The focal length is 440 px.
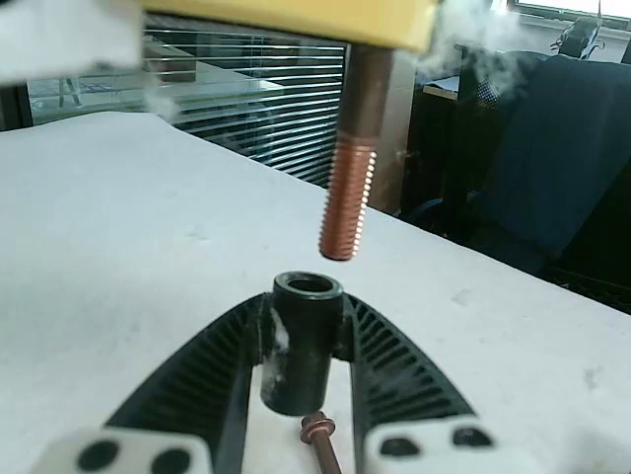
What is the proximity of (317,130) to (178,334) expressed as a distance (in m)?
0.960

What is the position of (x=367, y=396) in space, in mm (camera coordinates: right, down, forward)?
(9, 33, 91)

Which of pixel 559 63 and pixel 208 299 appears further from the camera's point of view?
pixel 559 63

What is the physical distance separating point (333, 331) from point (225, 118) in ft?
3.101

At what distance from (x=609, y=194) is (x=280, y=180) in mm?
399

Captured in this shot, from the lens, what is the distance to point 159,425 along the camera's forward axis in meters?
0.081

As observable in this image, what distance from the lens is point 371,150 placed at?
9.9cm

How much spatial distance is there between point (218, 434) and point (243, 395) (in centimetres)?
2.0

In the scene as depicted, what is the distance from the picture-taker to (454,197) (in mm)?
681

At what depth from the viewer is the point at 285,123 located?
1122 mm

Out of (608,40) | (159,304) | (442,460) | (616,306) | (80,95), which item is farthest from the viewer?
(608,40)

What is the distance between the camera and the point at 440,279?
427 mm

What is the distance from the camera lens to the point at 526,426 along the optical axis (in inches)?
11.21

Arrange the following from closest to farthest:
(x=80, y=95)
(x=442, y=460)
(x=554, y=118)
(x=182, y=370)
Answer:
(x=442, y=460) < (x=182, y=370) < (x=554, y=118) < (x=80, y=95)

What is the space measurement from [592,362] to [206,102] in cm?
86.1

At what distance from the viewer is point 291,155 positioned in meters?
1.151

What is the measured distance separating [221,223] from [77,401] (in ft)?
0.783

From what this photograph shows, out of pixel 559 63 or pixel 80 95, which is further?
pixel 80 95

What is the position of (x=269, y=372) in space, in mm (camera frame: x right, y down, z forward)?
(-16, 40, 130)

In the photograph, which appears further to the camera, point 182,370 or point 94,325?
point 94,325

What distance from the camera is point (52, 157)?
0.552m

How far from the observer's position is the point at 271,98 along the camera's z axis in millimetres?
1076

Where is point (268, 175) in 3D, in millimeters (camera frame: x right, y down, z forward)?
(-77, -85, 605)
